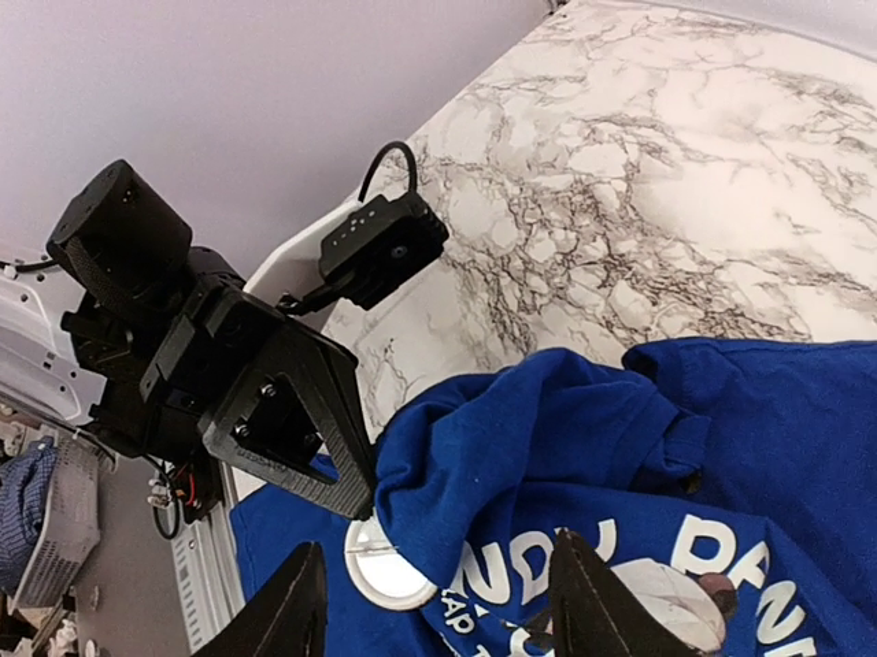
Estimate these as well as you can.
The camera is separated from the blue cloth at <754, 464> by 19.6 centimetres.
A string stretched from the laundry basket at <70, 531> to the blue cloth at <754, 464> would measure 82.5 centimetres.
